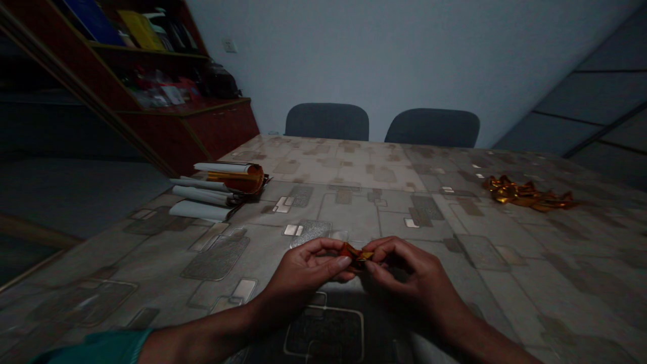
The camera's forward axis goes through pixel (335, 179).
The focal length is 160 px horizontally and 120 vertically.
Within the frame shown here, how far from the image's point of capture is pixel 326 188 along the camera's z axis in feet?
1.364

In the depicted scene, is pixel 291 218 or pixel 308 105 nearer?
pixel 291 218

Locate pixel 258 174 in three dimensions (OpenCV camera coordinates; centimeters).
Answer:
(-19.0, -1.7, 39.2)

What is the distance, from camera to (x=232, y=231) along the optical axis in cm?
29.6

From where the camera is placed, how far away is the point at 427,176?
489 millimetres

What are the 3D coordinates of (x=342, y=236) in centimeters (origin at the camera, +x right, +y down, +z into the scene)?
(1.3, 14.0, 29.6)

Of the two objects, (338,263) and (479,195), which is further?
(479,195)

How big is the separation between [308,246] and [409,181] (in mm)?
371

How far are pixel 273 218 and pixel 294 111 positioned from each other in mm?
690

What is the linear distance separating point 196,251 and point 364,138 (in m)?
0.752

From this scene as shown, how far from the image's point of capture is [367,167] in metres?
0.519

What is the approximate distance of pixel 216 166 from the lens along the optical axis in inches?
14.61

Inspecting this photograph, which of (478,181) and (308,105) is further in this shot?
(308,105)

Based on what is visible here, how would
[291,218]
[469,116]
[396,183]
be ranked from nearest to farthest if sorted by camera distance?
1. [291,218]
2. [396,183]
3. [469,116]

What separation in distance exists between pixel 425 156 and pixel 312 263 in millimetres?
618

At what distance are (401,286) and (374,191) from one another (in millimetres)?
275

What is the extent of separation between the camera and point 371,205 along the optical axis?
37.0 centimetres

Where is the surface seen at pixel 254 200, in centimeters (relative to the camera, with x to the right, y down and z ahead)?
(-18.9, 6.3, 36.7)

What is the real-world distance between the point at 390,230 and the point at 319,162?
34.5cm

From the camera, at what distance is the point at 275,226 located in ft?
1.023

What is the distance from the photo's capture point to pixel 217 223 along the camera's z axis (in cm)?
31.3

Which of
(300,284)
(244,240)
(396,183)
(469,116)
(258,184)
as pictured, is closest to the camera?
(300,284)

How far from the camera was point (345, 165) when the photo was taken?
52.3 centimetres
